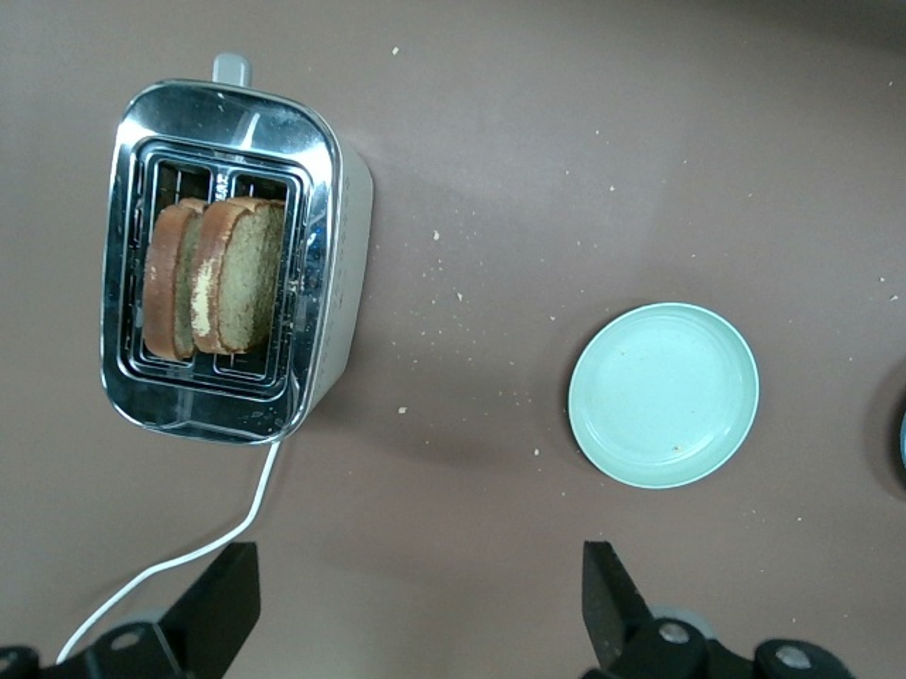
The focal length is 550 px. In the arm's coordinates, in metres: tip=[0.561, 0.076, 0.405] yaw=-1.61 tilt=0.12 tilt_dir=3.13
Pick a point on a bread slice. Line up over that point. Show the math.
Bread slice: at (241, 244)
Going straight down, the gripper lands at: (445, 325)
Gap right in the image: about -0.124 m
Gap up in the image: about 0.091 m
Image right, in the arm's axes = (cos(yaw), sin(yaw)) = (cos(-1.61), sin(-1.61)) = (-0.039, -0.999)
Image up, in the arm's axes = (-sin(yaw), cos(yaw)) = (0.999, -0.039)
Move = gap right * image right + gap up * image up = -0.124 * (-0.039, -0.999) + 0.091 * (0.999, -0.039) = (0.096, 0.120) m
Goal = tip + move = (0.561, 0.076) + (0.096, 0.120) = (0.657, 0.196) m
Length of the move = sqrt(0.096^2 + 0.120^2) = 0.154 m
Lined up before moving (within 0.02 m)? 0.154 >= 0.02, so no
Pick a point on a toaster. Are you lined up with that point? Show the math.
Toaster: at (218, 140)
Going straight down, the gripper lands at: (445, 325)
Gap right in the image: about -0.141 m
Gap up in the image: about 0.158 m
Image right, in the arm's axes = (cos(yaw), sin(yaw)) = (cos(-1.61), sin(-1.61)) = (-0.039, -0.999)
Image up, in the arm's axes = (-sin(yaw), cos(yaw)) = (0.999, -0.039)
Move = gap right * image right + gap up * image up = -0.141 * (-0.039, -0.999) + 0.158 * (0.999, -0.039) = (0.163, 0.135) m
Goal = tip + move = (0.561, 0.076) + (0.163, 0.135) = (0.724, 0.211) m
Length of the move = sqrt(0.163^2 + 0.135^2) = 0.212 m
Lined up (within 0.02 m)? 0.212 >= 0.02, so no
